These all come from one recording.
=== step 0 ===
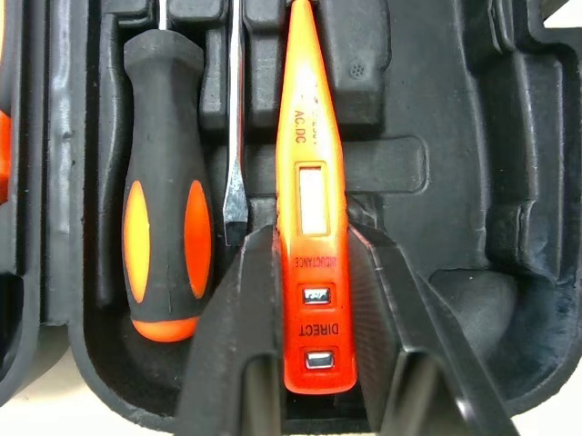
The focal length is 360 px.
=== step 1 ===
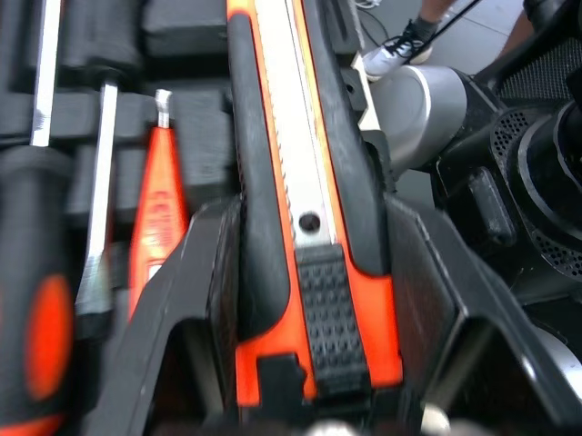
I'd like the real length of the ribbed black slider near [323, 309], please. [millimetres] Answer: about 34 millimeters
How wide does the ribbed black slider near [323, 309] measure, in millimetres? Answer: about 11 millimeters
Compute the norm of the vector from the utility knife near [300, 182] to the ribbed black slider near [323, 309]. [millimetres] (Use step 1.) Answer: about 35 millimeters
